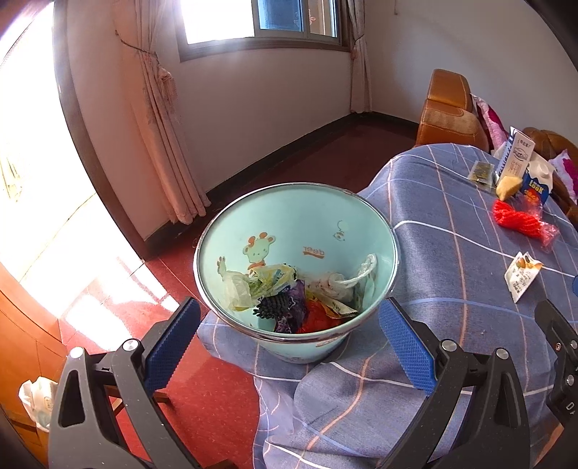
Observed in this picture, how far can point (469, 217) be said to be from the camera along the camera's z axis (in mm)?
232

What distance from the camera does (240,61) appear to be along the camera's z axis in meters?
0.929

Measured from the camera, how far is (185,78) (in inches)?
29.96

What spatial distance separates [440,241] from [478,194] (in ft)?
0.632

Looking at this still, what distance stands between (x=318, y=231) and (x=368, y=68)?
2.436 meters

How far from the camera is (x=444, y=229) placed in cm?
21.4

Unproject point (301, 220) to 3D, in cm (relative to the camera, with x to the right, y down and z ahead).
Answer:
(1.8, -2.5, 34.5)

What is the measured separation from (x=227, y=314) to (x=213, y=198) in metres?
1.163

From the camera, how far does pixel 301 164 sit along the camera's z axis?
159.1cm

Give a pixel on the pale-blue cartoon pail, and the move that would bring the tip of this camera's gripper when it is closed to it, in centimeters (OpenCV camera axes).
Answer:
(294, 231), offset (0.9, -4.4, 23.1)

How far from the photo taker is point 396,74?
1756 millimetres

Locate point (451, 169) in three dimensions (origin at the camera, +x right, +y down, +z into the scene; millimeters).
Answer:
(298, -125, 317)

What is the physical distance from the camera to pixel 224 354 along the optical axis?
369mm

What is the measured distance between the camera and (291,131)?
1.567 metres

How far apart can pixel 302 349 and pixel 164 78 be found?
0.947 metres

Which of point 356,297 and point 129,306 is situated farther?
point 129,306

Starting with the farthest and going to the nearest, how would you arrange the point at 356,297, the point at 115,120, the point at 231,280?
the point at 115,120
the point at 356,297
the point at 231,280

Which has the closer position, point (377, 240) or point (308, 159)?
point (377, 240)
